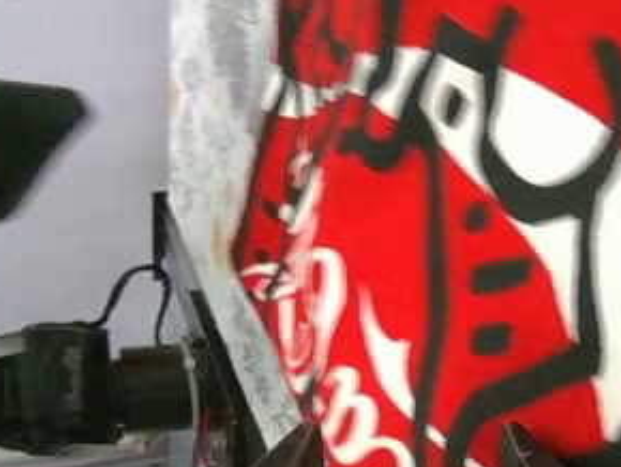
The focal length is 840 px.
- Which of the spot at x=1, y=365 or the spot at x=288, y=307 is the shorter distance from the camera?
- the spot at x=288, y=307
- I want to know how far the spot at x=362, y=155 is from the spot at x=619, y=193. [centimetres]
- ~9.5 centimeters
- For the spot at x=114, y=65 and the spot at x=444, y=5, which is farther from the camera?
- the spot at x=114, y=65
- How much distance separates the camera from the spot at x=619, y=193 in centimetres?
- ~12.6 centimeters
